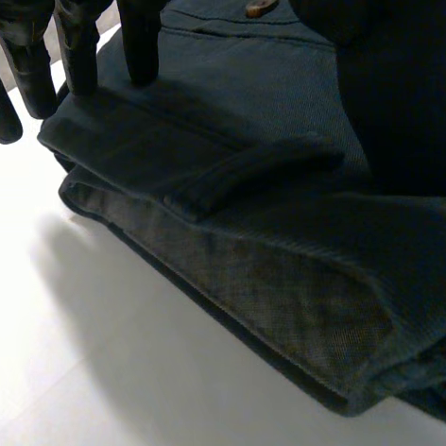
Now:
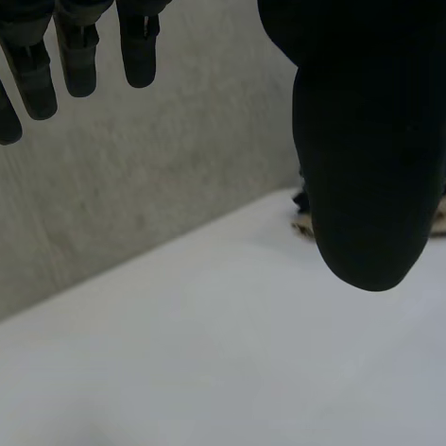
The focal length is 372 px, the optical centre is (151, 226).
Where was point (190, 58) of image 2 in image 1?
out of view
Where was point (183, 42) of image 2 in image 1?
out of view
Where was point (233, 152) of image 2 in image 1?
out of view
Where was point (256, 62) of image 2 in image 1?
out of view
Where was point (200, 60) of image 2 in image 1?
out of view
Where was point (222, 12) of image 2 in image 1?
out of view
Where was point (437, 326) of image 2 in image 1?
out of view
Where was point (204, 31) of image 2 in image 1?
out of view
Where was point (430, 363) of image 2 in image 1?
out of view
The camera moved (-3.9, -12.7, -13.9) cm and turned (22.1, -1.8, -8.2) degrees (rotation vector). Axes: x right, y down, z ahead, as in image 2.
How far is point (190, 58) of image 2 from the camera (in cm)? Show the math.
In image 1: out of view, so can't triangulate
Depth by eye ≈ 84.6 cm
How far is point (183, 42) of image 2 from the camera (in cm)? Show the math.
In image 1: out of view, so can't triangulate
Depth by eye ≈ 83.4 cm
